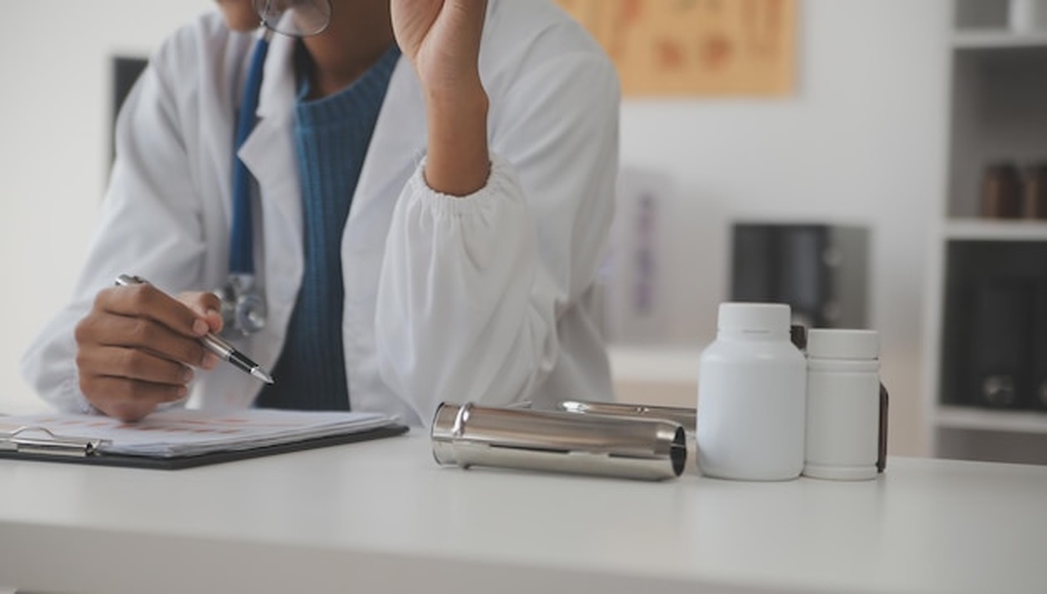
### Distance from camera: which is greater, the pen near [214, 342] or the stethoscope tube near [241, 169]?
the stethoscope tube

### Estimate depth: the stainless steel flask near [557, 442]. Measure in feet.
4.1 ft.

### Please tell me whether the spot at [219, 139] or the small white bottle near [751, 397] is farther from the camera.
It's the spot at [219, 139].

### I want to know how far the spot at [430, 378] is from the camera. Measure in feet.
About 5.2 ft.

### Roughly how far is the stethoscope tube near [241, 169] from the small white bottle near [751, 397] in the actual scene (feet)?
Roughly 2.4 ft in a straight line.

